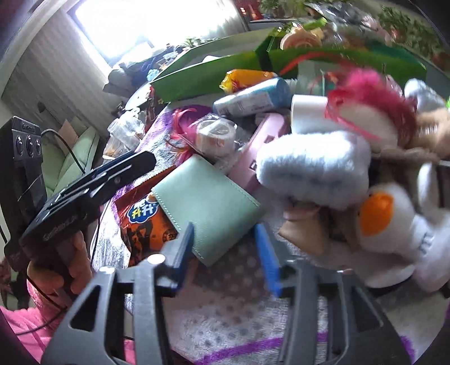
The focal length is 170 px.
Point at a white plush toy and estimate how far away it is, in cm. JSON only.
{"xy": [321, 169], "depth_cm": 9.4}
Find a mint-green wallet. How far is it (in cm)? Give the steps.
Pixel: (196, 194)
Endpoints: (177, 230), (232, 181)
Span in pixels = √((232 − 177)² + (230 − 181)²) = 74 px
Actual span ≈ 6.1 cm
Distance = focal length × actual span / span in pixels = 170 × 6.1 / 74 = 14.0 cm
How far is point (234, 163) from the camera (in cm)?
18.1
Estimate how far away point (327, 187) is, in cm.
9.7
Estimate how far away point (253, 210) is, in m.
0.131
